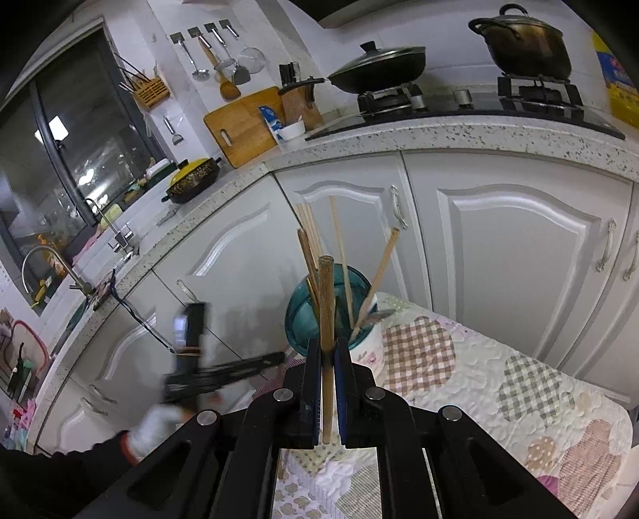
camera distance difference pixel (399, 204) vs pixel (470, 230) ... 8.0 centimeters
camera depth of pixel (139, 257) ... 52.0 centimeters
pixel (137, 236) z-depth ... 87.5 centimeters
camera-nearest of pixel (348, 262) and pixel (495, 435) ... pixel (495, 435)
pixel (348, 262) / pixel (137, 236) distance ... 94.2 centimeters
